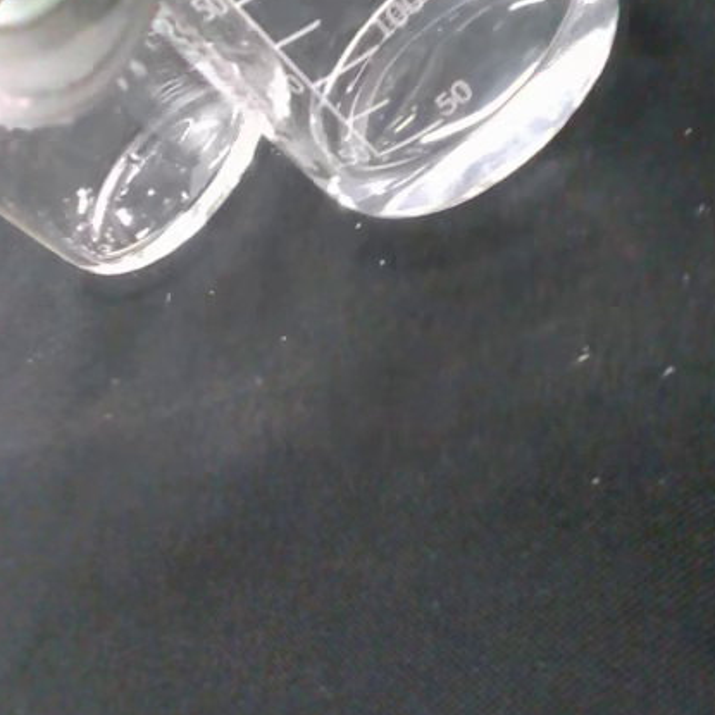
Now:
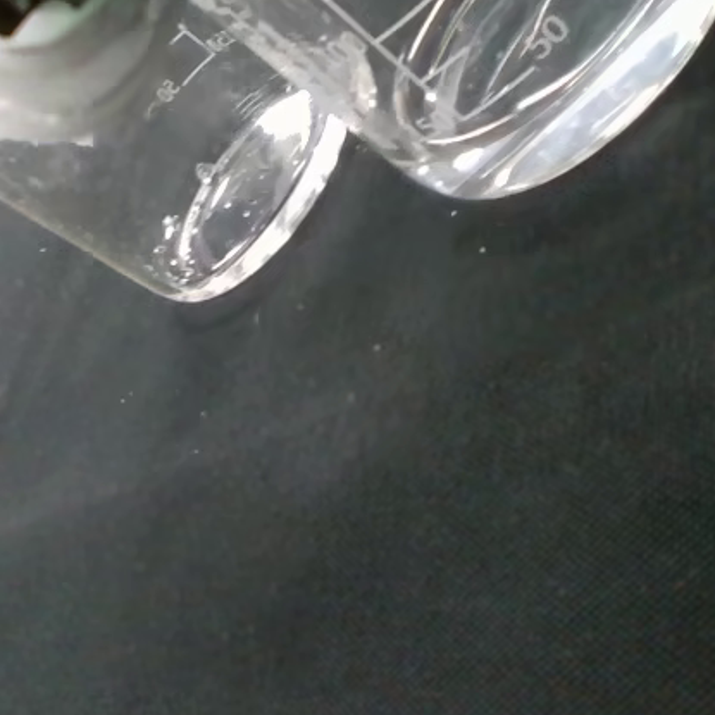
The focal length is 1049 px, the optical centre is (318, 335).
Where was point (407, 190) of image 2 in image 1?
[316, 198]
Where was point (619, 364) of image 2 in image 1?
[490, 376]
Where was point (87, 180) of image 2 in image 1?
[21, 158]
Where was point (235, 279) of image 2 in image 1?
[149, 258]
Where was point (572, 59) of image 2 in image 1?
[471, 114]
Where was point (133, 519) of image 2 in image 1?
[43, 473]
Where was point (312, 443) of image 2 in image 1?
[221, 418]
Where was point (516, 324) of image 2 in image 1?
[407, 332]
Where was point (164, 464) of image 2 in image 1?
[75, 424]
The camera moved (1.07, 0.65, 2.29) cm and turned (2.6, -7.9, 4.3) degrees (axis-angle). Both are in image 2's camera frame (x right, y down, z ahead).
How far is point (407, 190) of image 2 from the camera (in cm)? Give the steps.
Match in image 1: (316, 198)
Lens distortion: small
Without the rotation = (316, 198) rotated by (-2.6, 7.9, -4.3) degrees = (452, 240)
Shift in y = 240 - 190 = 50 px
Pixels from centre = 240 - 335 = -95 px
Depth = (focal length · move down - pixels from centre · move ahead) / shift = (1049 · 0.65 - (-95) · 2.29) / 50 = (681.85 - (-217.55)) / 50 = 899.4 / 50 = 18.0 cm
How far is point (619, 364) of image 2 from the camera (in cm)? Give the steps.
Match in image 1: (490, 376)
Lens distortion: small
Without the rotation = (490, 376) rotated by (-2.6, 7.9, -4.3) degrees = (648, 407)
Shift in y = 407 - 364 = 43 px
Pixels from centre = 407 - 335 = 72 px
Depth = (focal length · move down - pixels from centre · move ahead) / shift = (1049 · 0.65 - 72 · 2.29) / 43 = (681.85 - 164.88) / 43 = 516.97 / 43 = 12.0 cm
